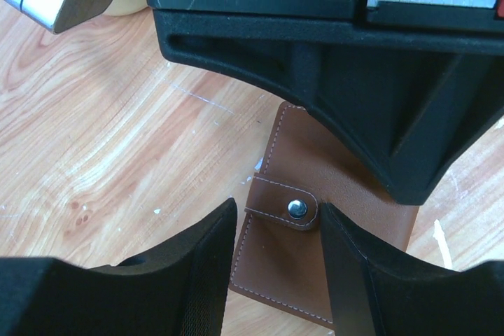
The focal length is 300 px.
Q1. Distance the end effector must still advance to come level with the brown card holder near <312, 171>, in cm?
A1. approx. 1.8 cm

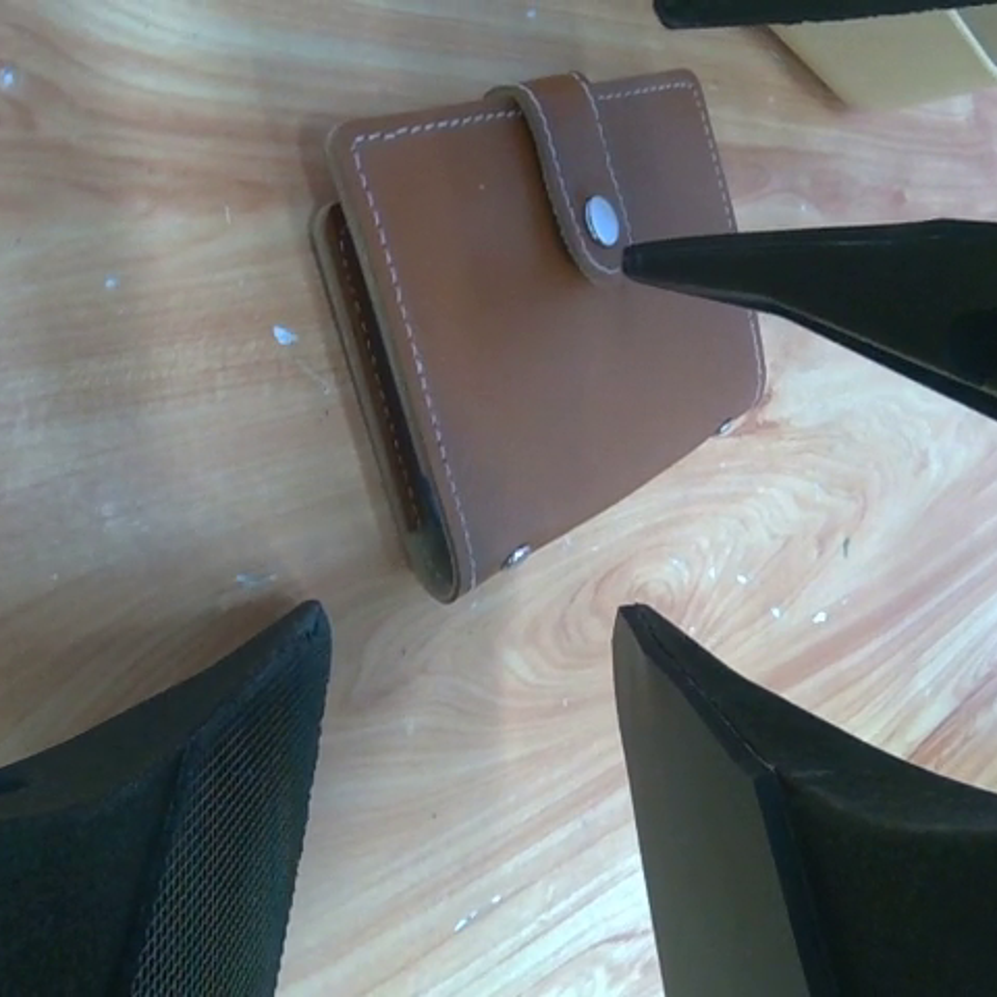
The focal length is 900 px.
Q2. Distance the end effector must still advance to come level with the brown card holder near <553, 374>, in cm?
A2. approx. 4.5 cm

